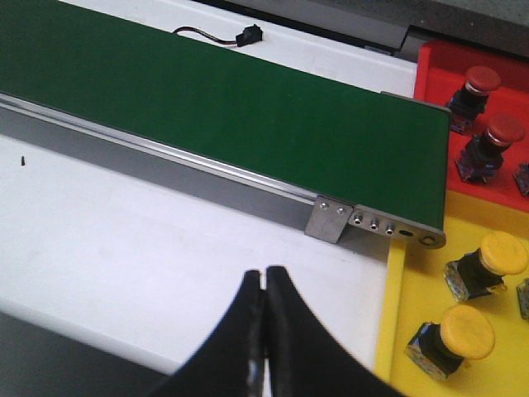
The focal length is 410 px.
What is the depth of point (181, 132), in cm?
37.7
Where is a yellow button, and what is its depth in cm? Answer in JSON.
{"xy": [467, 332], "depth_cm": 28.9}
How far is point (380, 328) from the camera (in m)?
0.338
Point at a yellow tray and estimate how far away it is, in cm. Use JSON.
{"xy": [417, 297], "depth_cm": 38.0}
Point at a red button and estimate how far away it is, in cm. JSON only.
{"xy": [482, 78], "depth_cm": 45.2}
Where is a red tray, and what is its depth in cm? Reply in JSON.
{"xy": [445, 61], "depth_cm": 56.5}
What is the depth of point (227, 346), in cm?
7.5
